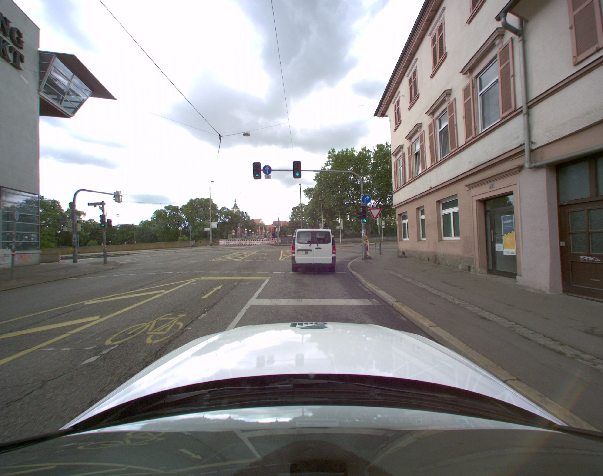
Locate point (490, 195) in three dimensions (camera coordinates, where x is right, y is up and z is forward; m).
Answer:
(5.83, 1.28, 7.10)

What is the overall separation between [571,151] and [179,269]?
13500 millimetres

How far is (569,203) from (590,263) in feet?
4.44

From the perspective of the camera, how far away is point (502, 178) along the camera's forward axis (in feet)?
21.8

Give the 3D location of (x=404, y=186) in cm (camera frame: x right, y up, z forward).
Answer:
(614, 305, 1400)

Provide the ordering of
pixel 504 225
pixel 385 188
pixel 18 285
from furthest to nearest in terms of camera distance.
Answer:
pixel 385 188, pixel 18 285, pixel 504 225

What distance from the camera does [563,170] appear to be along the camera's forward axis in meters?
5.26

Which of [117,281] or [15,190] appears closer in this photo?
[117,281]

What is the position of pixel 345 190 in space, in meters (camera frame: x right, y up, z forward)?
(7.27, 8.29, 41.30)

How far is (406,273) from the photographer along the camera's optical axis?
849 centimetres

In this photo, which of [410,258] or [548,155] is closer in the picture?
[548,155]

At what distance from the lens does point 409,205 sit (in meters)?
13.5

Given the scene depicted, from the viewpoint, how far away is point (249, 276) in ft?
27.9

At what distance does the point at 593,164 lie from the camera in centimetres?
471

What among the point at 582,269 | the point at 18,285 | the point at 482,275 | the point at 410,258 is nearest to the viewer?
the point at 582,269

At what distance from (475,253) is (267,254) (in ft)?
45.4

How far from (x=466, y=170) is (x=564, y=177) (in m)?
2.95

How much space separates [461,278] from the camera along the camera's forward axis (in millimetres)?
7196

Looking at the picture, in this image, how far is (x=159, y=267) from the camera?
11607 millimetres

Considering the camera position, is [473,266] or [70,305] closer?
[70,305]

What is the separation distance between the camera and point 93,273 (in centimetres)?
1129

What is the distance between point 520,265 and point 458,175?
3883 mm

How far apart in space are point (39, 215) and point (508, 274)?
26.3 metres
